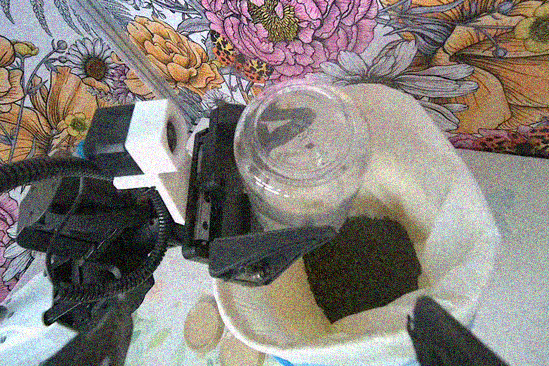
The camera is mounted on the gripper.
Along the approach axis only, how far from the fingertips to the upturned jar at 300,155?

82 mm

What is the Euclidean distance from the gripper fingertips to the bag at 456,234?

211 mm

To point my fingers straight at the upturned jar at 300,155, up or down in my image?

up

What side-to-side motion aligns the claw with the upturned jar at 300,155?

16 mm right

